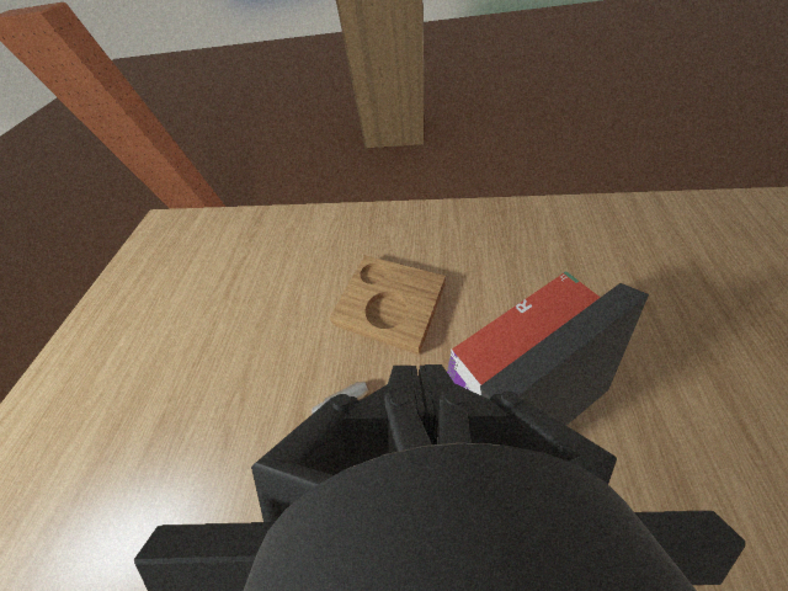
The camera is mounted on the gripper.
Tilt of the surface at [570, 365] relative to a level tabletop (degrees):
70
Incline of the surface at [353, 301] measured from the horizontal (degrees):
0
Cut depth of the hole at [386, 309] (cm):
1.0
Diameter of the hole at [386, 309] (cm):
4.5
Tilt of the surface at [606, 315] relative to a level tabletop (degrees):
19
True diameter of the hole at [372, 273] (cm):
3.0
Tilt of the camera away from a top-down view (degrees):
32
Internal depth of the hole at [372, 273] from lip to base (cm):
0.6
